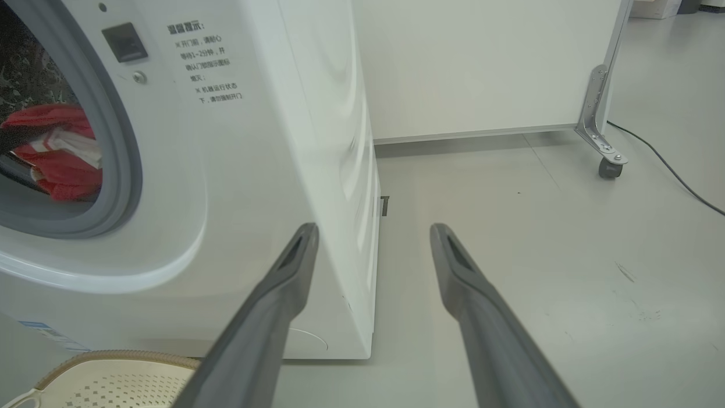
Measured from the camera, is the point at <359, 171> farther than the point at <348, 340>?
Yes.
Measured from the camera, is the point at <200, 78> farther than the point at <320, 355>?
No.
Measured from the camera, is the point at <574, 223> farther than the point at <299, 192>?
Yes.
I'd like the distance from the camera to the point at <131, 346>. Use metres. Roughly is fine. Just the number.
0.43
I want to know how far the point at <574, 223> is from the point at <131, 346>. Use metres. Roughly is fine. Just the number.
0.83
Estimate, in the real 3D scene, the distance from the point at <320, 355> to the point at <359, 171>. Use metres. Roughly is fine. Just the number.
0.27
